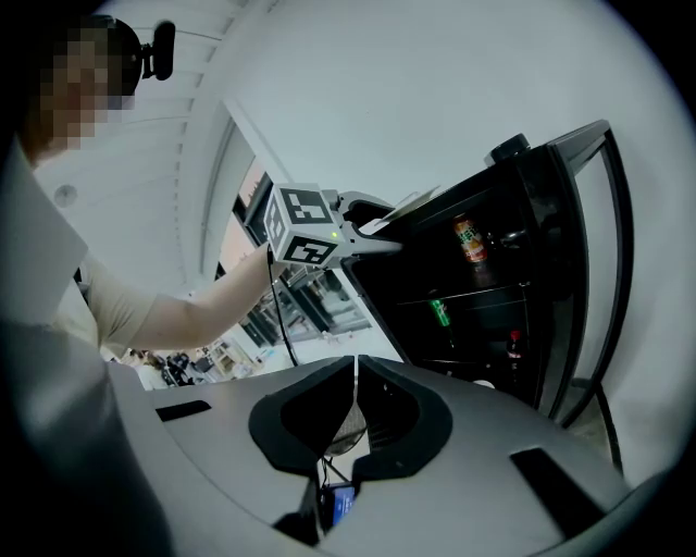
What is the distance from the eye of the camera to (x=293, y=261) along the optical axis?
7.70 inches

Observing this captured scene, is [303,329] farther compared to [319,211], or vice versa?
[303,329]

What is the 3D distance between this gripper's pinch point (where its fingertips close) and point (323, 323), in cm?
167.7

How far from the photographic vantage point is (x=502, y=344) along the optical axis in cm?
47.1

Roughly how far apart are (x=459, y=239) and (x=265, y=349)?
3.331 meters

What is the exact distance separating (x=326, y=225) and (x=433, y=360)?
0.447 meters

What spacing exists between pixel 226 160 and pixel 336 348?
2011 mm

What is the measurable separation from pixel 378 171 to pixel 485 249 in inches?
18.43

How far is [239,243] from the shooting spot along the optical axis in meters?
1.626

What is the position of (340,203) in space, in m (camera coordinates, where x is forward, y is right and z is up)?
(0.229, -0.021, 0.108)

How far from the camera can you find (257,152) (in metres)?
0.716

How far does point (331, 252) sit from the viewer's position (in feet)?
0.631

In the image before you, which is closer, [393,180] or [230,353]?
[393,180]

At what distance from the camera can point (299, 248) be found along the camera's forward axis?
0.570ft

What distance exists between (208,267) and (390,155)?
3435mm

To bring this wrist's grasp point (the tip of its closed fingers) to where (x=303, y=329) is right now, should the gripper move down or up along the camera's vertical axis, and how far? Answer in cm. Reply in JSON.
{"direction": "down", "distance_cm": 60.4}

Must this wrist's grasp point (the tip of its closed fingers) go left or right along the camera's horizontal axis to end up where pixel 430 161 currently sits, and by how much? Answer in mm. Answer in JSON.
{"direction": "right", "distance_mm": 259}

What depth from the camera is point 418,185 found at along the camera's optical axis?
51.7 cm

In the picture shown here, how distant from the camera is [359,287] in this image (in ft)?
1.240

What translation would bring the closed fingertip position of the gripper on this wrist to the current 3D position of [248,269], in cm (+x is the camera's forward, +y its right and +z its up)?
(11.5, -15.4, 6.6)

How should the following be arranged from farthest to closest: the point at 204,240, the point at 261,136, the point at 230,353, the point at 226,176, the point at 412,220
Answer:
the point at 230,353 > the point at 204,240 > the point at 226,176 > the point at 261,136 > the point at 412,220

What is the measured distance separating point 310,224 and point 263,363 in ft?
8.201

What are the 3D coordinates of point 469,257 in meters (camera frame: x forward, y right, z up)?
(0.318, 0.250, 0.045)

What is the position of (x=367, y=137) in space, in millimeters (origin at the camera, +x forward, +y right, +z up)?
(503, 43, 522)

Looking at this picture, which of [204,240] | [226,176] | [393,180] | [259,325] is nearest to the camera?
[393,180]

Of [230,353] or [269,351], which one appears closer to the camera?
[269,351]

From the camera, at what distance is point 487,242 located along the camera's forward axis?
27.9 cm
